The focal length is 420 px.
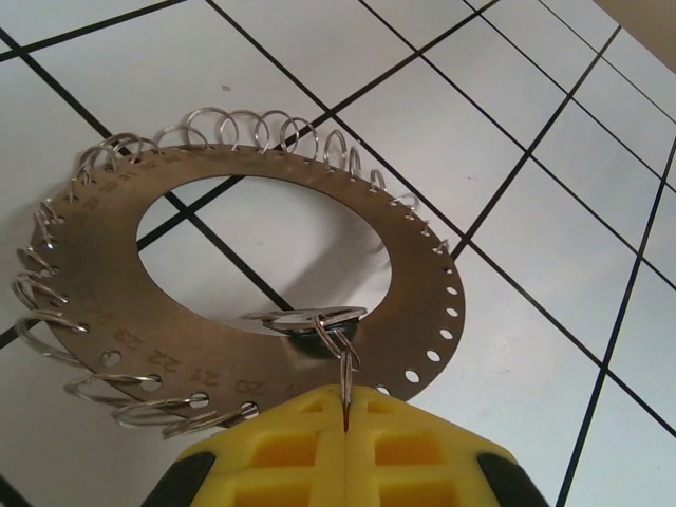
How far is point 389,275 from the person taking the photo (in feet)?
0.642

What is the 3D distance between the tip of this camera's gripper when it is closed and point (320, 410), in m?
0.015

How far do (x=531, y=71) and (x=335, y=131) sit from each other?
0.669ft

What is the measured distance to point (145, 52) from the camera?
0.199 meters

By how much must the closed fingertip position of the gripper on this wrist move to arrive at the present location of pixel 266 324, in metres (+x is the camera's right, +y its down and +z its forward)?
(-0.027, -0.009, 0.060)

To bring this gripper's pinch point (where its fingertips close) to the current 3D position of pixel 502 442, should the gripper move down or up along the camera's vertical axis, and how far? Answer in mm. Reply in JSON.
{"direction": "down", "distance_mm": 47}

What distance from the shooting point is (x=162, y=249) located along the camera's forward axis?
0.162 m

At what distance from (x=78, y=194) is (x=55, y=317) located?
5.3 centimetres

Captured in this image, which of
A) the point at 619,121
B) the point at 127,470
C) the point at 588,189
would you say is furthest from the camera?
the point at 619,121

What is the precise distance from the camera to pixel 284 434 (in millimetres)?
72

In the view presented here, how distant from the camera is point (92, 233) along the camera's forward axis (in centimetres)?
14.4

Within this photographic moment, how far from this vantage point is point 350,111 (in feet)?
0.765

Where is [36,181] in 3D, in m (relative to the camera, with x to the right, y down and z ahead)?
(-0.113, -0.028, 0.156)

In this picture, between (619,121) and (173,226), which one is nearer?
(173,226)

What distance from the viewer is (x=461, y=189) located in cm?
23.9

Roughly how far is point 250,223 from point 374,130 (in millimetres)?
96

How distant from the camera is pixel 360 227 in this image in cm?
20.1

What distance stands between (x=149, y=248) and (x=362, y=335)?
88 mm

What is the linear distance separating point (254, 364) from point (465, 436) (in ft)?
0.252

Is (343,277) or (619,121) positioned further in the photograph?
(619,121)

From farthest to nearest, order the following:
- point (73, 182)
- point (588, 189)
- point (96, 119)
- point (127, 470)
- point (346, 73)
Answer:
point (588, 189) > point (346, 73) > point (96, 119) > point (73, 182) > point (127, 470)

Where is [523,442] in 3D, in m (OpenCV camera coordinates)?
(0.083, 0.082, 0.184)

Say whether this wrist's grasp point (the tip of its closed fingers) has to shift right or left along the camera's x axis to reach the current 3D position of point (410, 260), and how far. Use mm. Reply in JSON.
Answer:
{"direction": "right", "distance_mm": 30}

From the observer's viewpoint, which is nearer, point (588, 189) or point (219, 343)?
point (219, 343)

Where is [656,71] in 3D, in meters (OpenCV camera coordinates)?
(0.324, -0.187, 0.418)

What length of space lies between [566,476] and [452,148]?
0.588 ft

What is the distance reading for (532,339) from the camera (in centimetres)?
21.1
